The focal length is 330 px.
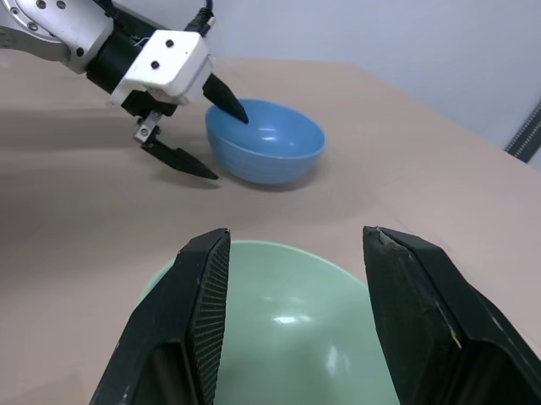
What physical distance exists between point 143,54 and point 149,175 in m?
0.123

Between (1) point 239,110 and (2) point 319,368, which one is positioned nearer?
(2) point 319,368

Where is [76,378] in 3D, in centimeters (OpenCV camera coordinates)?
(-10.7, 9.9, 18.5)

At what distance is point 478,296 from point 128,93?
0.846 feet

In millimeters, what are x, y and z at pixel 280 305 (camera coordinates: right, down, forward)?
(9, 70, 224)

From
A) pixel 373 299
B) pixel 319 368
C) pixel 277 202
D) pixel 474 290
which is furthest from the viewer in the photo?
pixel 277 202

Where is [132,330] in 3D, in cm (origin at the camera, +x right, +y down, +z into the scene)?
(-2.4, 2.3, 6.0)

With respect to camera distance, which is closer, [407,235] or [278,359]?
[407,235]

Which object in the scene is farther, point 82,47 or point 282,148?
point 282,148

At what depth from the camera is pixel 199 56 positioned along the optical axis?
23.6 cm

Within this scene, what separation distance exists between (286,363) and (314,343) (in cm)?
2.2

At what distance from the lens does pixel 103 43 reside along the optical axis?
0.811ft

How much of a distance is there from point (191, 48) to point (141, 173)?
14.3 centimetres

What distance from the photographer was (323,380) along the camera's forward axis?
198mm

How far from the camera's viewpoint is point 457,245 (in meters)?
0.354

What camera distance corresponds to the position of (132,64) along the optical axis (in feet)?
0.776

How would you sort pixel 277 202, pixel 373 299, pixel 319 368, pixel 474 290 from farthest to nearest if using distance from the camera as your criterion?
pixel 277 202, pixel 319 368, pixel 373 299, pixel 474 290

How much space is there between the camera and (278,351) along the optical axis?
210 mm

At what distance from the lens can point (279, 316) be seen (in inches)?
8.74

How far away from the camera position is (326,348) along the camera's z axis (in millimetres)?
209

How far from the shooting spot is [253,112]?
1.241 ft

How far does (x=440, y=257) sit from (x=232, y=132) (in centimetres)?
31.5

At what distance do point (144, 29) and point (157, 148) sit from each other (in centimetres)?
9.5
